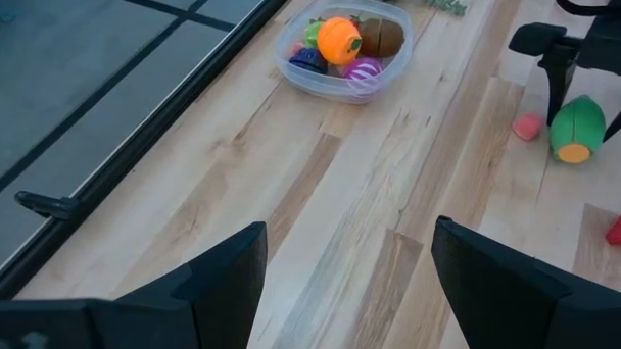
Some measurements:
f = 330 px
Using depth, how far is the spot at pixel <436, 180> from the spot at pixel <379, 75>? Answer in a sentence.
In the real scene, the spot at pixel <436, 180> and the spot at pixel <379, 75> are separated by 14.1cm, point to point.
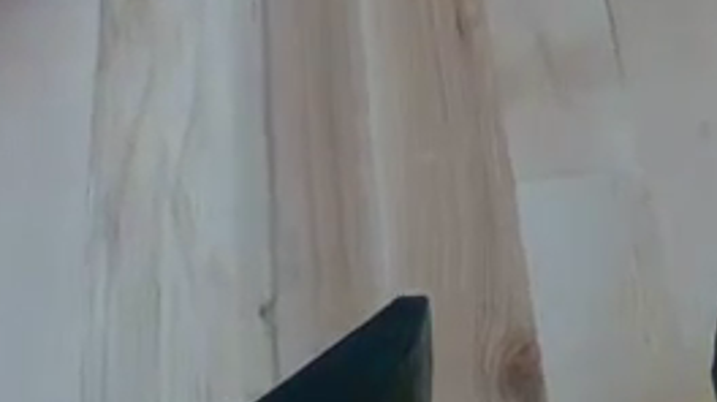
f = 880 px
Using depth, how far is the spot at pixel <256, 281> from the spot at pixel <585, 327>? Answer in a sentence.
In the real scene, the spot at pixel <256, 281> and the spot at pixel <585, 327> are separated by 9.9cm, point to point.
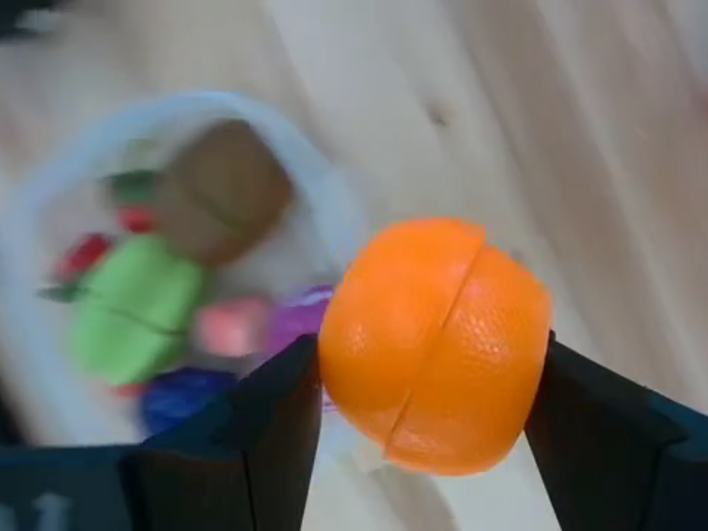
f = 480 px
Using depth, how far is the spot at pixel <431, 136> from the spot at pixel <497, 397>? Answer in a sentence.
In the real scene, the spot at pixel <431, 136> and the spot at pixel <497, 397> are separated by 15.5cm, point to point.
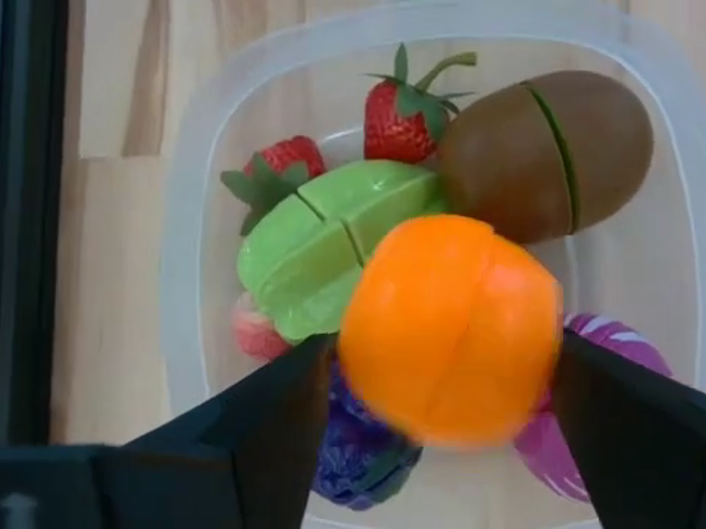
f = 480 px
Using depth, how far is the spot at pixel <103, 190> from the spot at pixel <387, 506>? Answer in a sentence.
In the real scene, the spot at pixel <103, 190> and the spot at pixel <387, 506> are separated by 18.2cm, point to point.
